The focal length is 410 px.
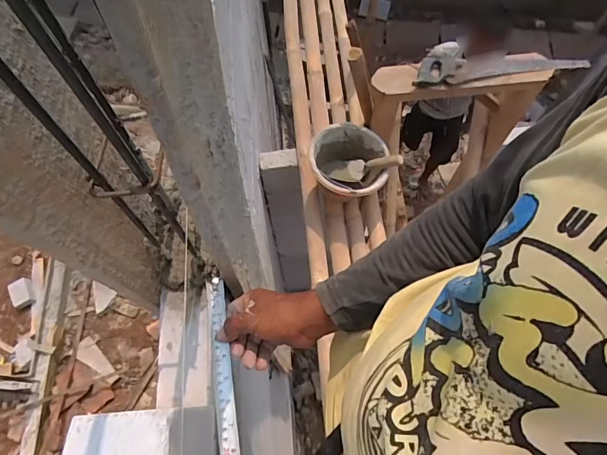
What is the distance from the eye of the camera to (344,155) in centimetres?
145.4

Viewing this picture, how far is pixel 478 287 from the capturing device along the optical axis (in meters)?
0.22

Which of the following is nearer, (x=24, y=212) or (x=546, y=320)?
(x=546, y=320)

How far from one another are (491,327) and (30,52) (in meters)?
0.38

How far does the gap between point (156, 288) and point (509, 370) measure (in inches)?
18.68

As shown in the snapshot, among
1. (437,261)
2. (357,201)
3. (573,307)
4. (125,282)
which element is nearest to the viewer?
(573,307)

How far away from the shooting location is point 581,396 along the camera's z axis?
0.16m

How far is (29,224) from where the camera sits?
309 mm

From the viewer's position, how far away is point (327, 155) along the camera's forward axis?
143.9cm

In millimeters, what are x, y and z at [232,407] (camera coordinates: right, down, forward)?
(-81, 205, 471)

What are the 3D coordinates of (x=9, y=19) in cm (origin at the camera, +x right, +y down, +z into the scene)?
(-21.3, -15.0, 29.9)

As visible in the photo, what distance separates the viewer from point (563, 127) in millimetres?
286

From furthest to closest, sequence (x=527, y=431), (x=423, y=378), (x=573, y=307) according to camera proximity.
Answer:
(x=423, y=378), (x=527, y=431), (x=573, y=307)

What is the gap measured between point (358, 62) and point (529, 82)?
21.69 inches

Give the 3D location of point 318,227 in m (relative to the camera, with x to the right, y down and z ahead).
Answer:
(0.051, 0.001, 1.409)

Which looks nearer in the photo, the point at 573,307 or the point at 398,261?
the point at 573,307

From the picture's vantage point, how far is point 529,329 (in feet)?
0.59

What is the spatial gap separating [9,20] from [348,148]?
1197mm

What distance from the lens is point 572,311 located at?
165mm

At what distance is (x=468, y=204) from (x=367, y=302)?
0.14m

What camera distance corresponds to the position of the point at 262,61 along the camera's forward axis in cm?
277.1

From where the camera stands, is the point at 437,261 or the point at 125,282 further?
the point at 125,282
